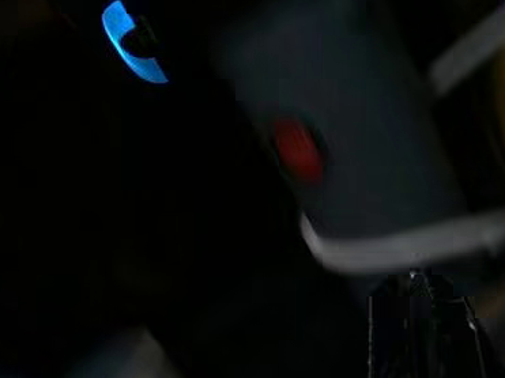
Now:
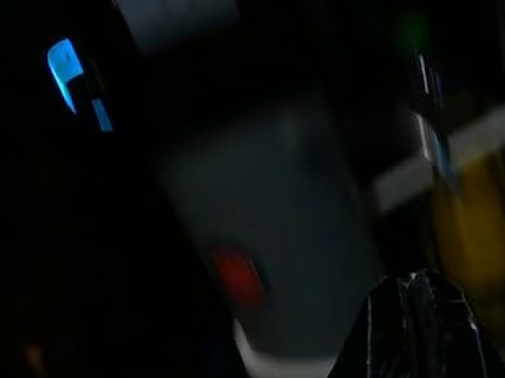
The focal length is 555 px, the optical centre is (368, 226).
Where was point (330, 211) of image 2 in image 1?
[385, 79]
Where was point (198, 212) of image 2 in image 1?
[255, 88]
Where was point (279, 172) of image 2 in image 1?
[331, 36]
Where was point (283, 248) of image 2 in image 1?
[341, 118]
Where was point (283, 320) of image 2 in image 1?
[346, 196]
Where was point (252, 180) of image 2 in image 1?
[305, 46]
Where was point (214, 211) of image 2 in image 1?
[270, 84]
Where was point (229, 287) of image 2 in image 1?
[291, 166]
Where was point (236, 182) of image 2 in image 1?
[289, 50]
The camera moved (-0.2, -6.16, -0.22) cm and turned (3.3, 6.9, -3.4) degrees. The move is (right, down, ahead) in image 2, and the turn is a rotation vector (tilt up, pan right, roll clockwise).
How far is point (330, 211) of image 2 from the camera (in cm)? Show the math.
In image 1: (385, 79)
Lens distortion: small
With the camera's turn undone = (385, 79) rotated by (-3.3, -6.9, 3.4) degrees = (326, 112)
Shift in y = 112 - 211 = -99 px
Pixels from centre = 112 - 226 = -114 px
Depth = (focal length * move down - pixels from centre * move ahead) / shift = (555 * (-6.16) - (-114) * (-0.22)) / (-99) = (-3418.8 - 25.08) / (-99) = -3443.88 / (-99) = 34.8 cm
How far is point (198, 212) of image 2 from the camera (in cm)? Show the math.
In image 1: (255, 88)
Lens distortion: small
With the camera's turn undone = (255, 88) rotated by (-3.3, -6.9, 3.4) degrees = (193, 109)
Shift in y = 109 - 212 = -103 px
Pixels from centre = 109 - 226 = -117 px
Depth = (focal length * move down - pixels from centre * move ahead) / shift = (555 * (-6.16) - (-117) * (-0.22)) / (-103) = (-3418.8 - 25.74) / (-103) = -3444.54 / (-103) = 33.4 cm
